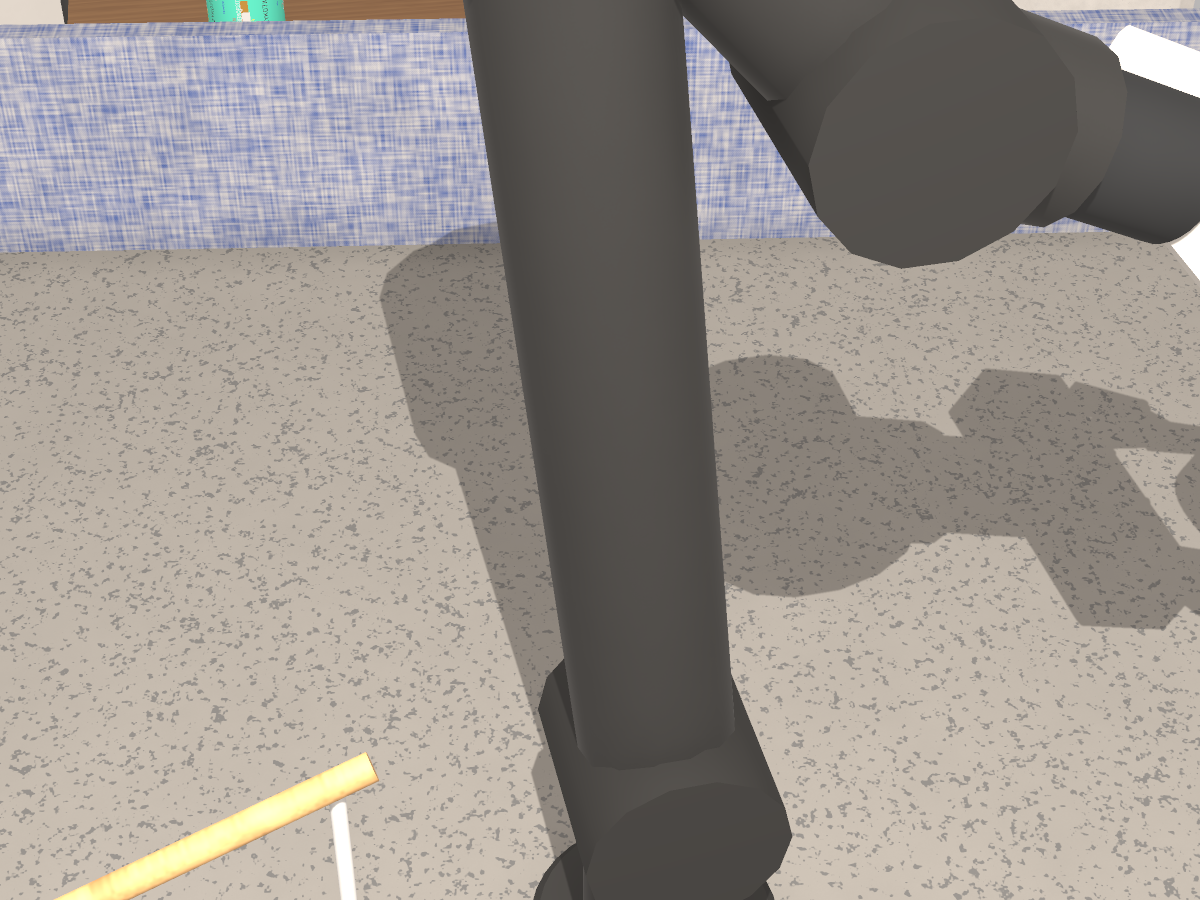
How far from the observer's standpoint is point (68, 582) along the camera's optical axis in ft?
3.63

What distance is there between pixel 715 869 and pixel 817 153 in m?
0.34

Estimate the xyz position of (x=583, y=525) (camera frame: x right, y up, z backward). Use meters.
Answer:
(-0.006, -0.027, -0.694)

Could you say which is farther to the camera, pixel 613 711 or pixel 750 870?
pixel 750 870

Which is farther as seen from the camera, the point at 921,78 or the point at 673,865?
the point at 673,865

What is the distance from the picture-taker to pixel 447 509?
1160 mm

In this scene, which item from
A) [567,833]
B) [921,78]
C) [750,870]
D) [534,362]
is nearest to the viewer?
[921,78]

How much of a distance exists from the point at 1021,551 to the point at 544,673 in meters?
0.30

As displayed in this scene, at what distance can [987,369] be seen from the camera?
1.27 metres

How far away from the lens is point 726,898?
0.81 meters

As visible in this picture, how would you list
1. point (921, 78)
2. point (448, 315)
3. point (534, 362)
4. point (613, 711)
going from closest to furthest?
1. point (921, 78)
2. point (534, 362)
3. point (613, 711)
4. point (448, 315)

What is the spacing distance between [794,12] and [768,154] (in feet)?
2.59

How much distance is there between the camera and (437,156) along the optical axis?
4.401ft

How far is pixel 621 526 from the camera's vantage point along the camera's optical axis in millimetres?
689

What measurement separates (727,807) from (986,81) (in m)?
0.33

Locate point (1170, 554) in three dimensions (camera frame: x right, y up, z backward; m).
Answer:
(0.336, -0.061, -1.135)

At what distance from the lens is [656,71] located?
1.909 feet

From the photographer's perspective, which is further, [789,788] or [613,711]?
[789,788]

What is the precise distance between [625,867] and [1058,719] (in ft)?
1.12

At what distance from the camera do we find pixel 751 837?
0.79 metres

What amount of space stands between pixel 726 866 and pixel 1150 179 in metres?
0.33

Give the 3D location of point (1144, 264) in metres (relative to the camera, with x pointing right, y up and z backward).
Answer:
(0.388, 0.132, -1.375)

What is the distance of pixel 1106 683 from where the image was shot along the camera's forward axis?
3.453 feet
